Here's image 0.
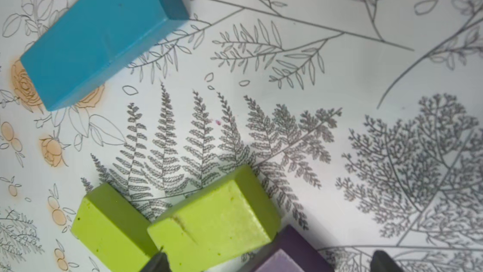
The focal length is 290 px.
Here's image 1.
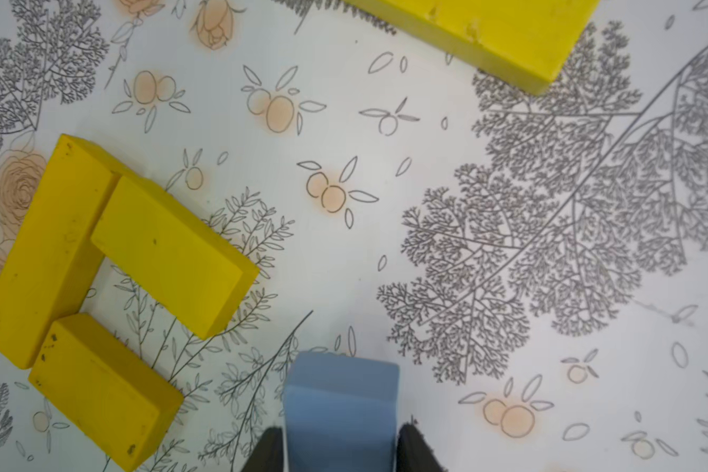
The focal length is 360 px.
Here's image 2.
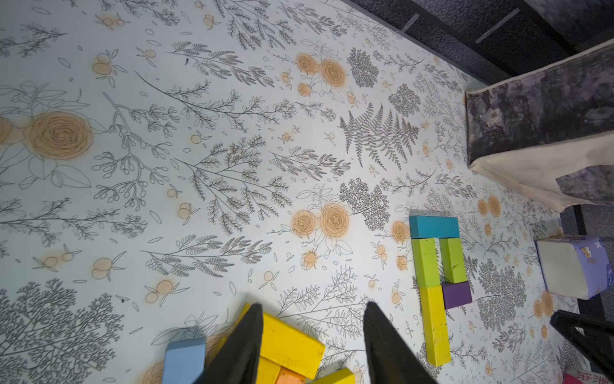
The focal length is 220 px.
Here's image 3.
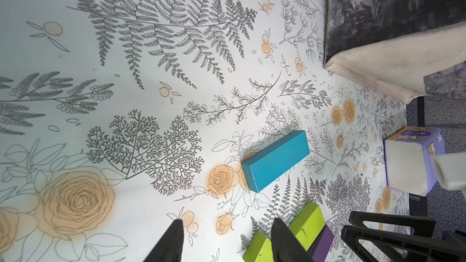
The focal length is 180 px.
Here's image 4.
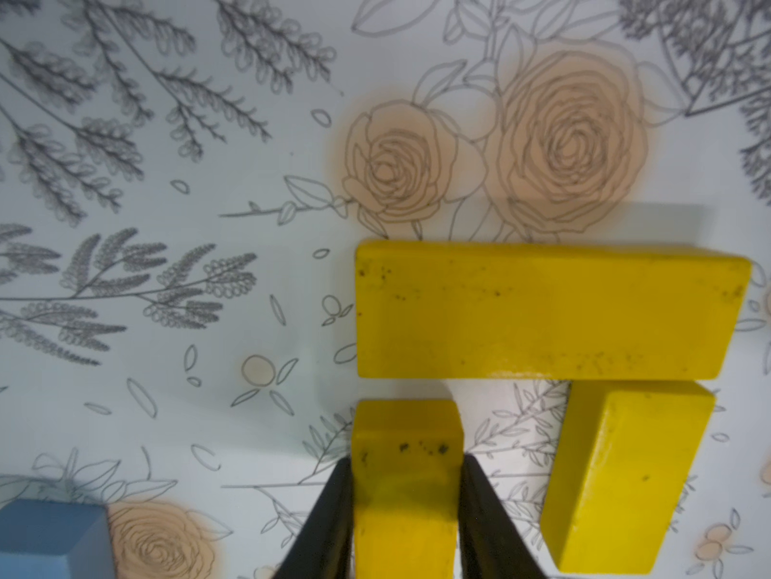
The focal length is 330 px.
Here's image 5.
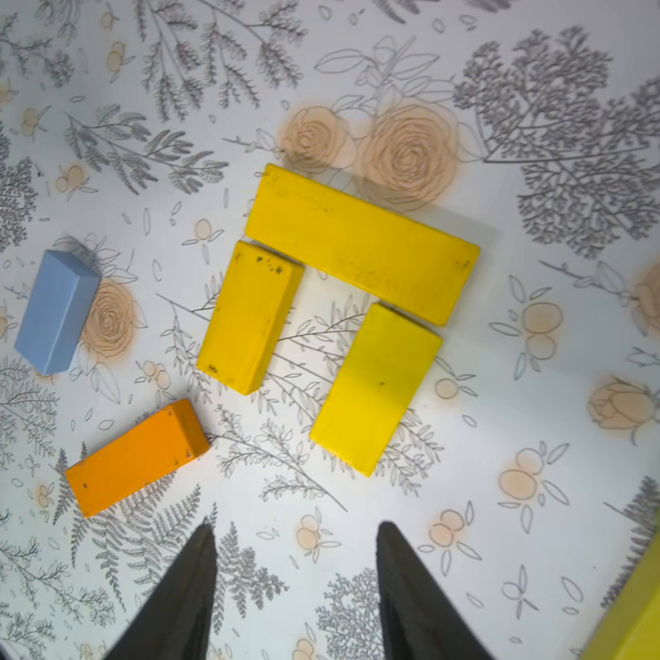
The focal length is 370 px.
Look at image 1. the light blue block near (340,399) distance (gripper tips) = 2 cm
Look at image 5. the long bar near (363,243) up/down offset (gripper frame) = 5 cm up
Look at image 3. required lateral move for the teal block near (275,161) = Right
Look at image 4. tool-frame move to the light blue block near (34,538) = 11 cm to the left, 1 cm down and 1 cm back
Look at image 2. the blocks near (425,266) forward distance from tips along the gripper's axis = 16 cm
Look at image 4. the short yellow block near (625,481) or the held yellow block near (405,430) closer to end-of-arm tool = The held yellow block
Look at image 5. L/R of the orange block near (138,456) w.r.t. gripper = Left
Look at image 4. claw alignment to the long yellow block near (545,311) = 3 cm to the right and 5 cm up
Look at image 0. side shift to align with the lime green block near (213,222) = 2 cm to the left
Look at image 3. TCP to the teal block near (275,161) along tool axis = 9 cm
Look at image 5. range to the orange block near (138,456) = 19 cm
